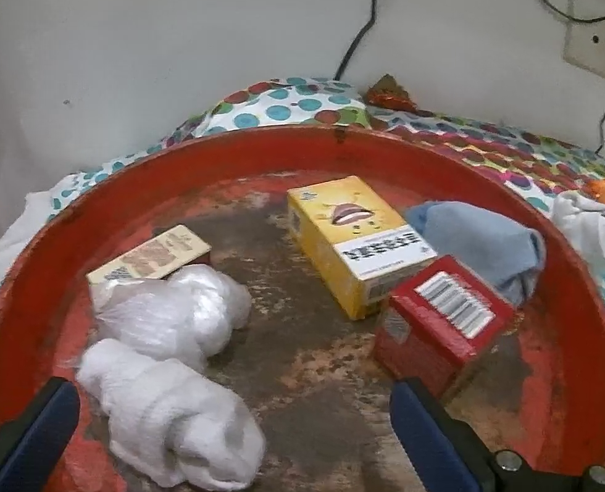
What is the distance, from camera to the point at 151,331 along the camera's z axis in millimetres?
139

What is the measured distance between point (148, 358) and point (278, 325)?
0.076m

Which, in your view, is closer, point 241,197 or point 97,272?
point 97,272

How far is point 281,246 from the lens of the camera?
23.4cm

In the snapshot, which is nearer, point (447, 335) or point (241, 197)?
point (447, 335)

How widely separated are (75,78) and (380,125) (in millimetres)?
461

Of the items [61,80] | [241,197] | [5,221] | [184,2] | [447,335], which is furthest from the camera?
[5,221]

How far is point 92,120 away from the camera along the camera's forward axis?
0.526 meters

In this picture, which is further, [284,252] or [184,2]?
[184,2]

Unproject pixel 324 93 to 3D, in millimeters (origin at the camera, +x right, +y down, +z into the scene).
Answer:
(28, -166, 391)

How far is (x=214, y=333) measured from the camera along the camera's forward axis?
6.05 inches

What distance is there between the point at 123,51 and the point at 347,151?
1.249 feet

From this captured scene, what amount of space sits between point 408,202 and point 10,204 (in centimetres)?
85.9

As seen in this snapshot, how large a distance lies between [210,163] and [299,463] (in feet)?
0.716

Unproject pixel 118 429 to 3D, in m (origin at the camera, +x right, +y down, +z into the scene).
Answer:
(-0.059, 0.060, 0.103)

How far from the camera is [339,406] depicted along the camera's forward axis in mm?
155

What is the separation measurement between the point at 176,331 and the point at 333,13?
1.327 ft

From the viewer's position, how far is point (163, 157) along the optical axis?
0.253 meters

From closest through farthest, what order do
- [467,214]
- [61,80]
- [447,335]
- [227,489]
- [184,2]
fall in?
[227,489] → [447,335] → [467,214] → [184,2] → [61,80]

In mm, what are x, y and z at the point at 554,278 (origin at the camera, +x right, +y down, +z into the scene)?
(153, 16, 192)

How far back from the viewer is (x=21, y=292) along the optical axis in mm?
155

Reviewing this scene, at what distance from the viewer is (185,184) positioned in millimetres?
272

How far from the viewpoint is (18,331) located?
0.145 metres
